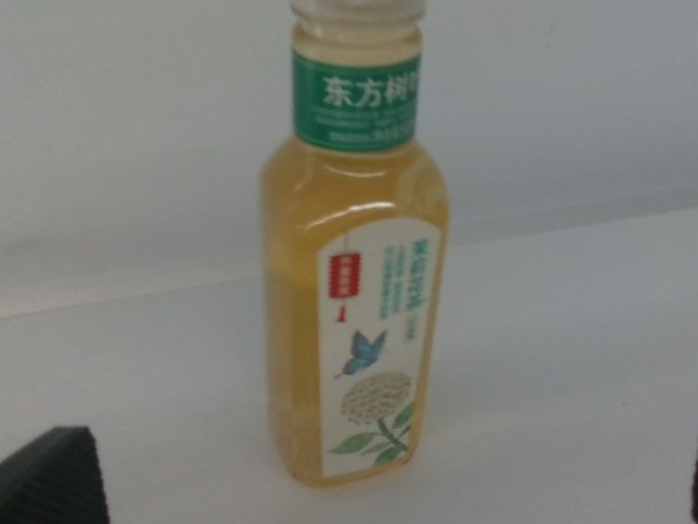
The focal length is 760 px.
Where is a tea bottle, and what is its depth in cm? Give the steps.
Location: (354, 268)
Edges: (263, 233), (446, 233)
Apparent size = 446 - 263 = 183 px
Actual size ≈ 6.3 cm
Distance = focal length · actual size / apparent size = 760 · 6.3 / 183 = 26.2 cm
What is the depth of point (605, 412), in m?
0.363
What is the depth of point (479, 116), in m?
0.478
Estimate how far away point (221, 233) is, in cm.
46.4
